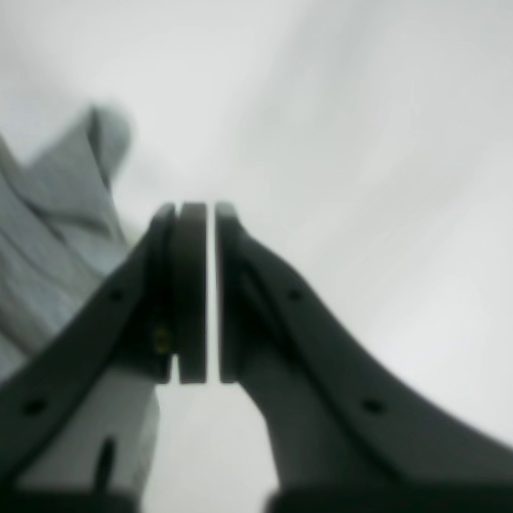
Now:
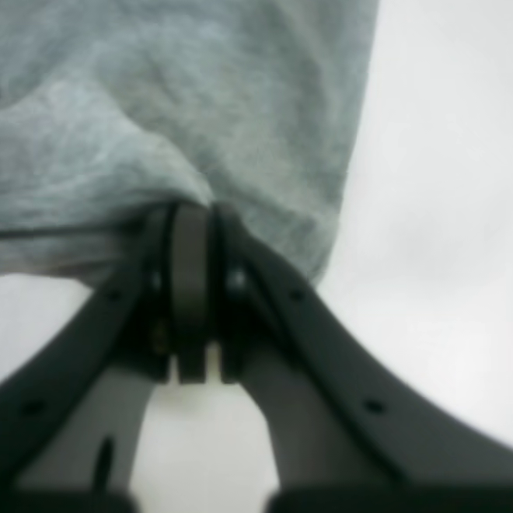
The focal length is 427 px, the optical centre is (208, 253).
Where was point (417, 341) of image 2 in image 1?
out of view
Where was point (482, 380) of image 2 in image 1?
out of view
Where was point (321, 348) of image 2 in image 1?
on the gripper
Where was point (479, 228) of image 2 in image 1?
out of view
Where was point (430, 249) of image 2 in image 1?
out of view
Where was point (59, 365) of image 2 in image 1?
on the gripper
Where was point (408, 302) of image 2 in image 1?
out of view
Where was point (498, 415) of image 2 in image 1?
out of view
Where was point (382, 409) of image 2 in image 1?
on the gripper
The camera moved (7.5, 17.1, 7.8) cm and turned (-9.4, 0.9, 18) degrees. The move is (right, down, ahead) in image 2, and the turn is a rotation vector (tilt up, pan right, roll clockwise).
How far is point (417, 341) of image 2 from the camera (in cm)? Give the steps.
Same point in image 1: out of view, so can't triangulate
Depth ≈ 19.4 cm
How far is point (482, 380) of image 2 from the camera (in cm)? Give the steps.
Same point in image 1: out of view, so can't triangulate
Depth ≈ 19.3 cm
